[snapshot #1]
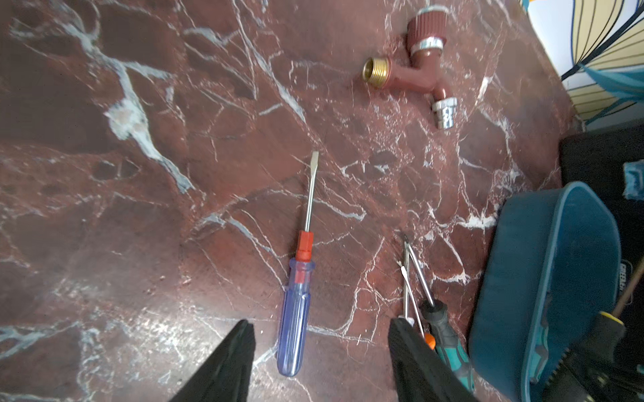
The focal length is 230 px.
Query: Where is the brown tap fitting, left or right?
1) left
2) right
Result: 2
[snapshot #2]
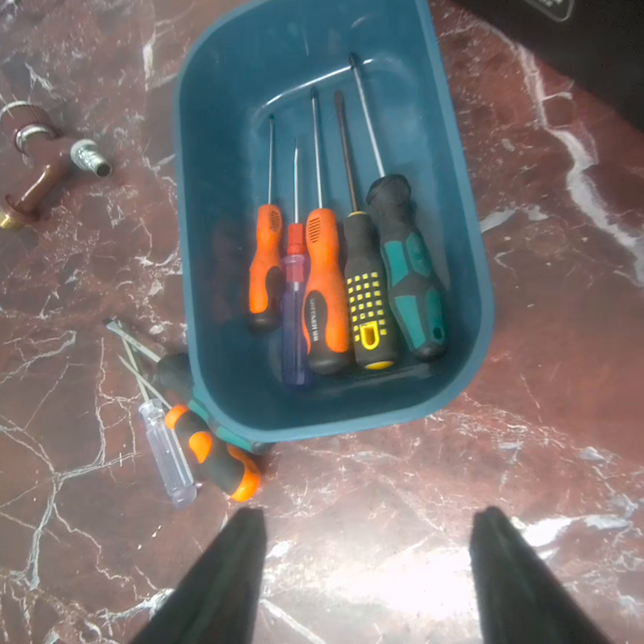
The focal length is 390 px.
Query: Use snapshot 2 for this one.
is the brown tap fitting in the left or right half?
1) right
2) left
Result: 2
